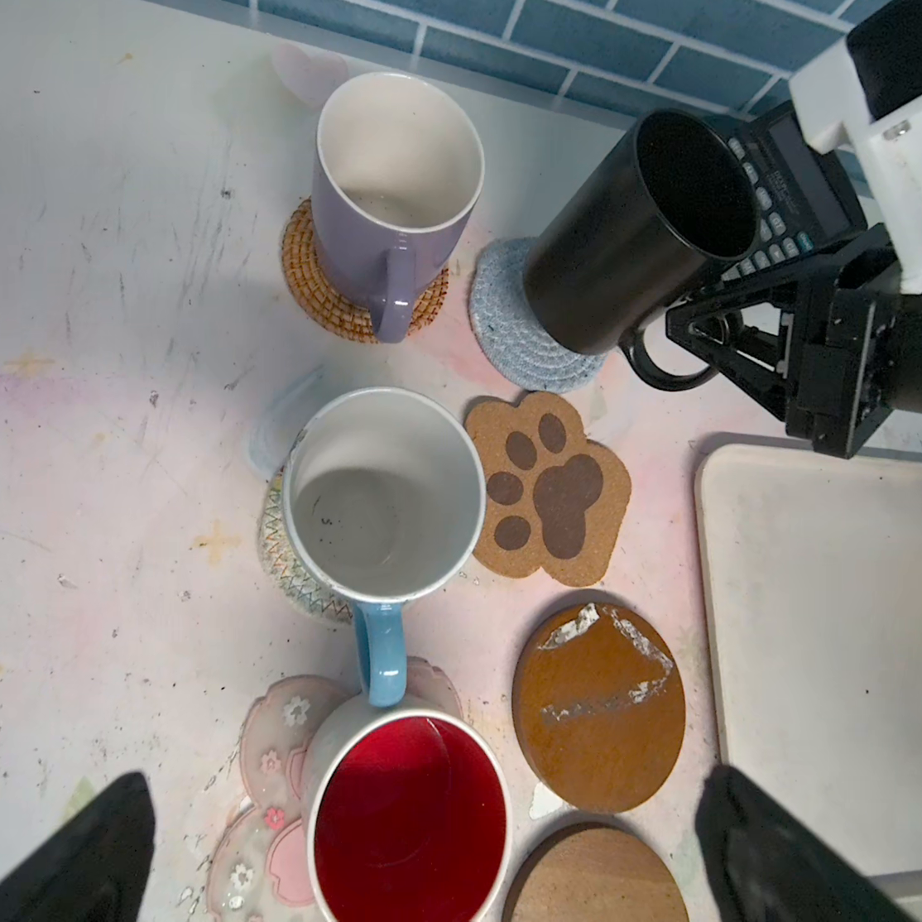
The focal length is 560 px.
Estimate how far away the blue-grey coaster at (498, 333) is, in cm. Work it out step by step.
Physical size ≈ 11.0 cm
Opposite edges: (482, 251), (568, 393)
Size in the image = √((568 - 482)² + (393 - 251)²) = 166 px
Depth = focal length · physical size / size in the image = 560 · 11.0 / 166 = 37.1 cm
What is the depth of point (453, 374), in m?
0.365
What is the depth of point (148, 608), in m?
0.290
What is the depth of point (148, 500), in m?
0.301
